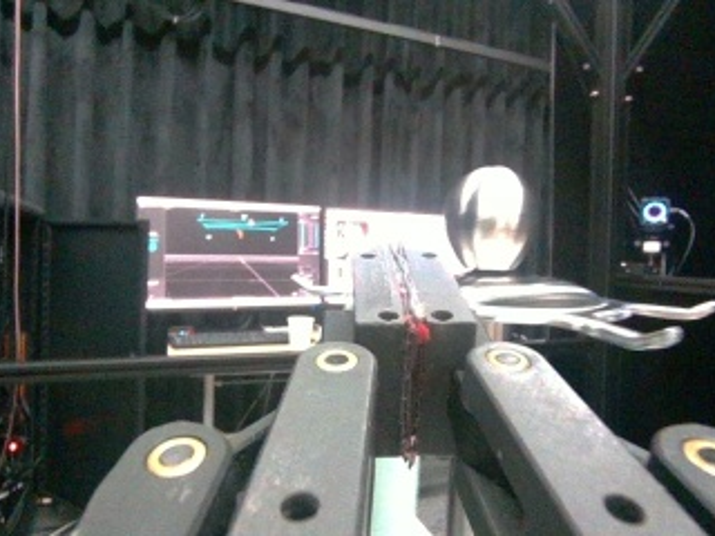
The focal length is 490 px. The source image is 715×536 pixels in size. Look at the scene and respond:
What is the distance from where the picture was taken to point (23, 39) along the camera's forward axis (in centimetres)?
167.3

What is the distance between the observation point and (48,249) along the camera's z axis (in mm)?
1659

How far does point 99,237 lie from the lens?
5.070 ft

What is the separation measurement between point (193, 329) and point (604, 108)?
4.635 feet

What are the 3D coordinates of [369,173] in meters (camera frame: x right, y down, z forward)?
(0.054, -0.425, 2.179)

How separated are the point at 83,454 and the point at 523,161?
231.4 cm

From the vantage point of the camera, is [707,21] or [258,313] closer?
[707,21]

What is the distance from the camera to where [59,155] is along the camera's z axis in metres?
1.751

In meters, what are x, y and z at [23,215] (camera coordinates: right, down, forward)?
(-1.039, -0.163, 1.480)

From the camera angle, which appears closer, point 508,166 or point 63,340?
point 63,340

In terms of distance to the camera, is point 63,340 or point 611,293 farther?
point 63,340

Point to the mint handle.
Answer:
(401, 492)

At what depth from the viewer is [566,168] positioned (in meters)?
1.454

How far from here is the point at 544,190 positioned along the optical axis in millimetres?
2539

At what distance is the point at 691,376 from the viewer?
1264mm

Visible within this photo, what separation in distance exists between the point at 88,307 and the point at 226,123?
0.893 meters

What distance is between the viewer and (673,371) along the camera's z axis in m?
1.304

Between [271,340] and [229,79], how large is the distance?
114.1 cm
